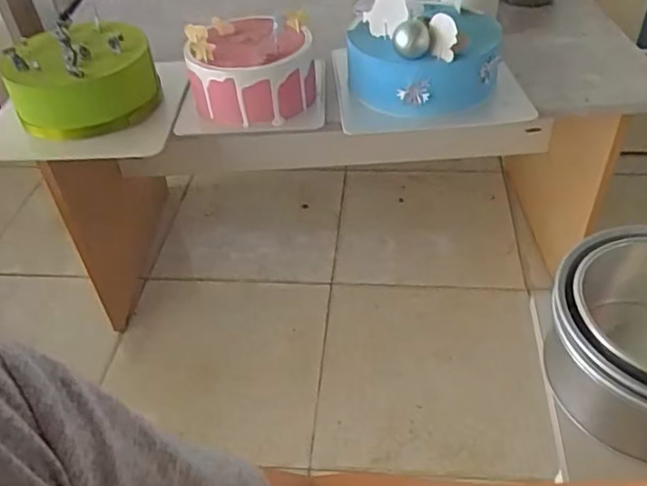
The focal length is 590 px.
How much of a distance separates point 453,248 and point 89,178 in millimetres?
783

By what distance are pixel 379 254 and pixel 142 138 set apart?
0.641 m

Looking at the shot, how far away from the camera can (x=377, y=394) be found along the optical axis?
110.0 centimetres

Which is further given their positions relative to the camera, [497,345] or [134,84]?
[497,345]

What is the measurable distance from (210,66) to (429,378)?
25.80 inches

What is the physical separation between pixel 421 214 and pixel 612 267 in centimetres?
88.9

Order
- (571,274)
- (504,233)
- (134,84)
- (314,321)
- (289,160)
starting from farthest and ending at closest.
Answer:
(504,233), (314,321), (289,160), (134,84), (571,274)

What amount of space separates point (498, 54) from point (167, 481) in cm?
71.0

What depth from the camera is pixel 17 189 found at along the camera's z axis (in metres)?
1.558

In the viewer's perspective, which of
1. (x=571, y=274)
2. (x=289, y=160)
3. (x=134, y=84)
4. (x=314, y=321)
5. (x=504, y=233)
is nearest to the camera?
(x=571, y=274)

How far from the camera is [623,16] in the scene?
1301 millimetres

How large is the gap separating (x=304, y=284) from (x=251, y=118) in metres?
0.504

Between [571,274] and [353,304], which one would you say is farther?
[353,304]

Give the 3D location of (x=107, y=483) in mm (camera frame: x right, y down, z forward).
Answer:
(-91, 101, 255)

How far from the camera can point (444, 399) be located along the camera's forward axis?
1049 mm

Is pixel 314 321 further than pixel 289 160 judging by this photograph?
Yes

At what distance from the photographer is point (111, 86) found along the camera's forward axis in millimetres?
780

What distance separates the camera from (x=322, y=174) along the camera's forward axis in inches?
61.01

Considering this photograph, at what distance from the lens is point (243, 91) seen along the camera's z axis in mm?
779

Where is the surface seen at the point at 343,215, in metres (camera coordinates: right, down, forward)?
(0.049, -0.066, 1.433)

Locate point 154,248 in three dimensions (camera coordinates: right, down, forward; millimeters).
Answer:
(-346, 11, 1229)

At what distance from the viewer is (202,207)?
4.647ft

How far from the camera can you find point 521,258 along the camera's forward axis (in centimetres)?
126.5
